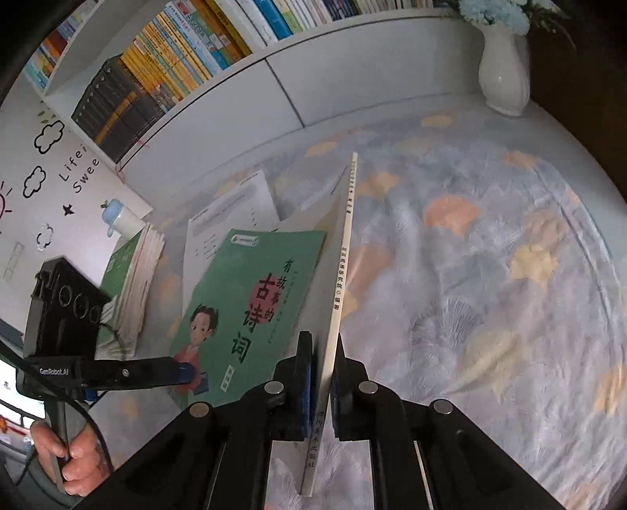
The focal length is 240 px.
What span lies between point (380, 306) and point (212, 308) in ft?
0.561

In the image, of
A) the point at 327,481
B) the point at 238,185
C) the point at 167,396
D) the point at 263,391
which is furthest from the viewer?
the point at 238,185

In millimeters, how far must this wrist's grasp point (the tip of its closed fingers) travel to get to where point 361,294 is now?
75

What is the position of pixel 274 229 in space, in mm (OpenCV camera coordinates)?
(-48, -53, 267)

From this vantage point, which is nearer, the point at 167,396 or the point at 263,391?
the point at 263,391

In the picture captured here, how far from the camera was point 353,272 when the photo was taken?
0.667 feet

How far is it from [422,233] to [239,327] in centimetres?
18.3

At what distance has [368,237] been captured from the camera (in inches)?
8.46

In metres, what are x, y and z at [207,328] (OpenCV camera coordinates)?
(-0.113, 0.054, 0.229)

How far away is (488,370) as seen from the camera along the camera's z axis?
0.125m

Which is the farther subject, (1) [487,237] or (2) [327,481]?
(1) [487,237]

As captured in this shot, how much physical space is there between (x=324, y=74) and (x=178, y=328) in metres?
0.459

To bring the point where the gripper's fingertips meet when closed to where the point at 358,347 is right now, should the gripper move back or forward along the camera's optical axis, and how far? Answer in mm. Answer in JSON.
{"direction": "forward", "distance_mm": 42}

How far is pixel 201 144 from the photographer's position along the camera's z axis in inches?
16.79

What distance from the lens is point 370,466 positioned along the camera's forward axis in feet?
0.413

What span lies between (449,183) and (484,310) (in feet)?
0.445

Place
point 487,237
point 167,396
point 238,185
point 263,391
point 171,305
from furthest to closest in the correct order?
point 238,185
point 171,305
point 167,396
point 487,237
point 263,391

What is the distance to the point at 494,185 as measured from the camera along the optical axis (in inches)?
7.27

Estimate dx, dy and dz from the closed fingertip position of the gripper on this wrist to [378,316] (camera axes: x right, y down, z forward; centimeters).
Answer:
(4.6, -0.7, 4.8)

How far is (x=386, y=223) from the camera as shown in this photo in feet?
0.702

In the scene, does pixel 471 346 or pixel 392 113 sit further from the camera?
pixel 392 113

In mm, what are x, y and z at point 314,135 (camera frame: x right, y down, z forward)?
(-4, -242, 368)

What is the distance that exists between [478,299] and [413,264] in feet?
0.198

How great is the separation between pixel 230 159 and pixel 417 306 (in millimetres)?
487

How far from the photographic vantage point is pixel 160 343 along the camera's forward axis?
0.860 ft

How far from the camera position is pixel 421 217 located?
0.202 metres

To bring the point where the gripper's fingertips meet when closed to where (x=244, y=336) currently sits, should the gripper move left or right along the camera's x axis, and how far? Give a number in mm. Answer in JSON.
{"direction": "left", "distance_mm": 64}
